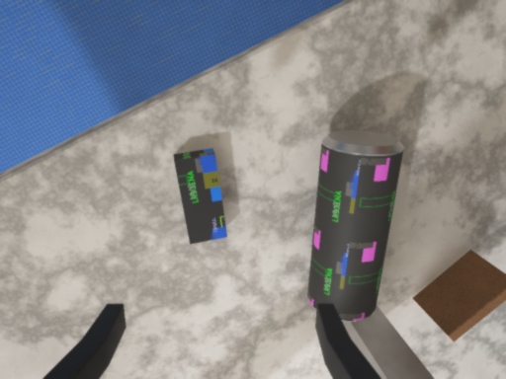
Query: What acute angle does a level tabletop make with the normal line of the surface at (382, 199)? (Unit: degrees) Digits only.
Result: 76
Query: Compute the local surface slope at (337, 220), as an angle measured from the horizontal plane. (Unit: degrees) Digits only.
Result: 48
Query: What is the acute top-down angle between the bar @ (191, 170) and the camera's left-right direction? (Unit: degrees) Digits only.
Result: 84
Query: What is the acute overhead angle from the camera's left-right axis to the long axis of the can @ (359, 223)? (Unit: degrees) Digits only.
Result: 88
